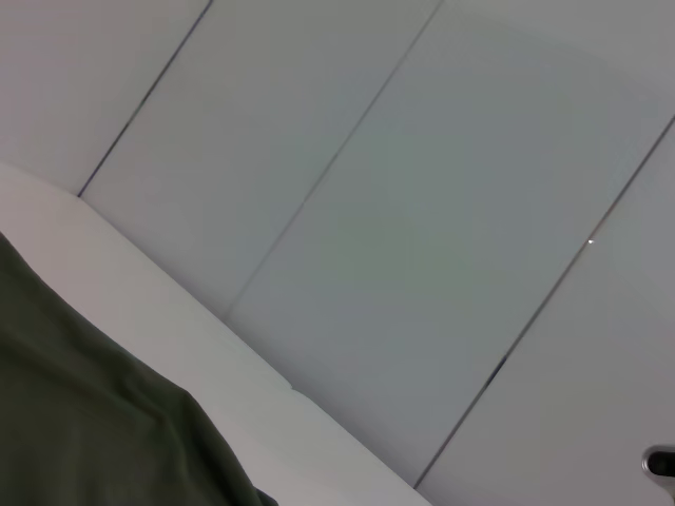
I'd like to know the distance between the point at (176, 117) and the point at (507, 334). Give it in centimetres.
about 68.1 centimetres
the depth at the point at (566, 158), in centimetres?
about 87.5 centimetres
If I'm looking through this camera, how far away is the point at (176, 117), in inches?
about 45.0 inches
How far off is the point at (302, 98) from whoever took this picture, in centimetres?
about 106.1 centimetres
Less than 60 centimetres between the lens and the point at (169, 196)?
no
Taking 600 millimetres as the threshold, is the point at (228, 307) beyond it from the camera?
yes
